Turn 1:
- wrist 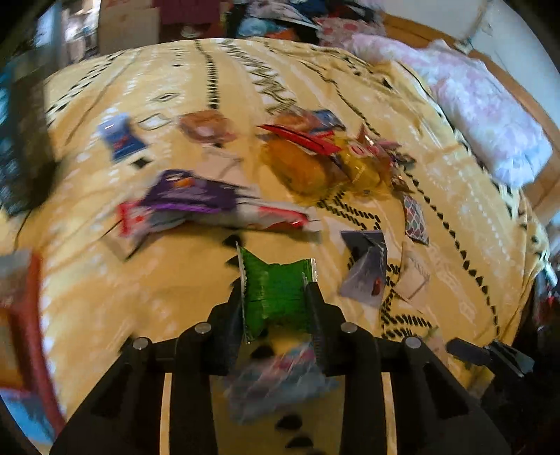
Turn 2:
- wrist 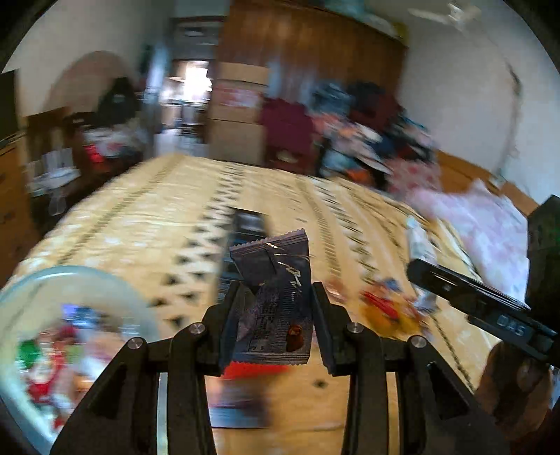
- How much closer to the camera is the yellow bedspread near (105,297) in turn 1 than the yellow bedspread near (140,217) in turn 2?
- 18.0 inches
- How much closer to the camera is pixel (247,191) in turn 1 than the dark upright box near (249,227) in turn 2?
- 6.3 inches
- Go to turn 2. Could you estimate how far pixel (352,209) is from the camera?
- 40.4 inches
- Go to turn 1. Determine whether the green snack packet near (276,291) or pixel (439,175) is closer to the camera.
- The green snack packet near (276,291)
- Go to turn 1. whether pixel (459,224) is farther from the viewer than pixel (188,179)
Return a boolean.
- True
